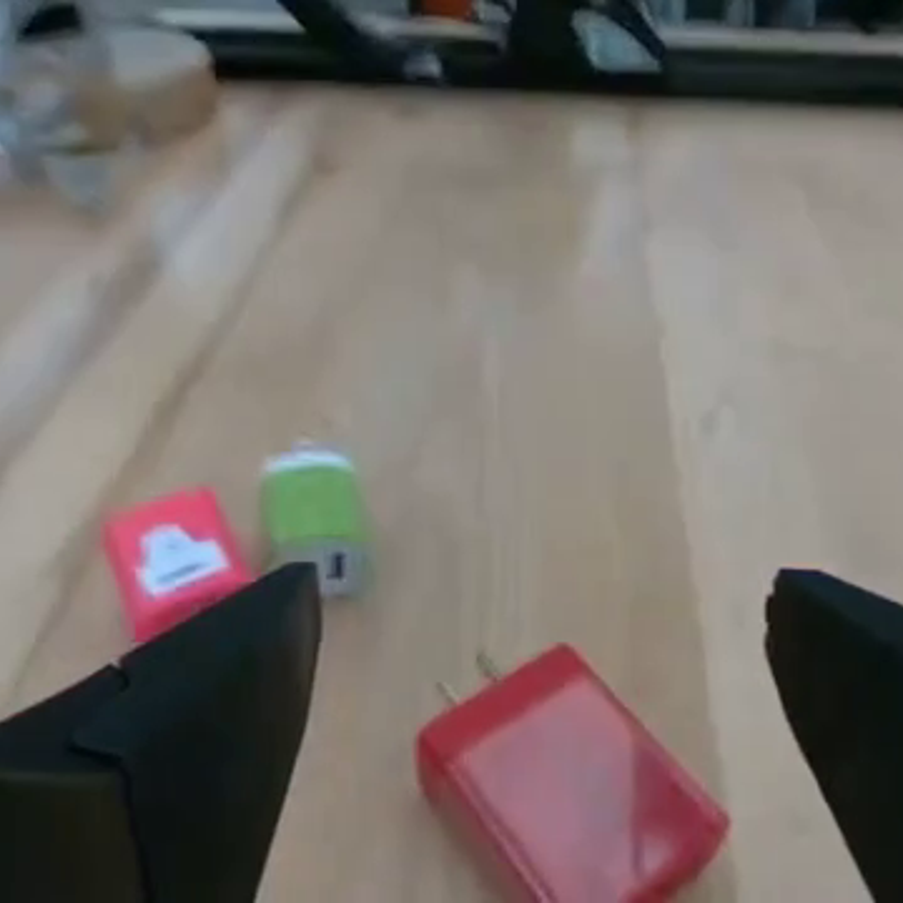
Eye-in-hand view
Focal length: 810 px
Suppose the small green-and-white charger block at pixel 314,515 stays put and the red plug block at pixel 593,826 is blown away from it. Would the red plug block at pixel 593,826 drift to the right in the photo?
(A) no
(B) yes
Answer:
(B)
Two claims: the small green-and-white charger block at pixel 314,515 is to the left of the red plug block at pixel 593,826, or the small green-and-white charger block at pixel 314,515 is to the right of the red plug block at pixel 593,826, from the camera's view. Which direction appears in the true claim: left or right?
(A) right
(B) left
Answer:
(B)
